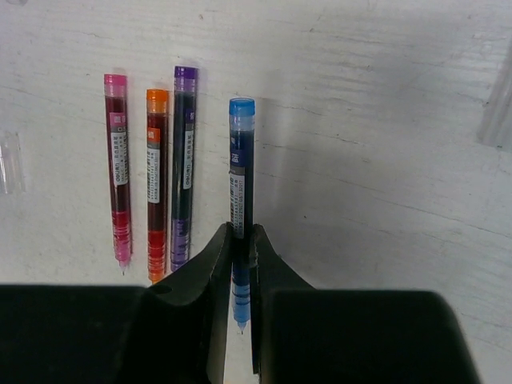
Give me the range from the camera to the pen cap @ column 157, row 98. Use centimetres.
15.1 cm.

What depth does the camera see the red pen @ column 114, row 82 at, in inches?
6.2 in.

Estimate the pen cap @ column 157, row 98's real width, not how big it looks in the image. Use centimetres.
1.0 cm.

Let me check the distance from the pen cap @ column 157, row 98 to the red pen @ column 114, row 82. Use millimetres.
27 mm.

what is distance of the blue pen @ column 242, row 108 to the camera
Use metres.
0.114 m.

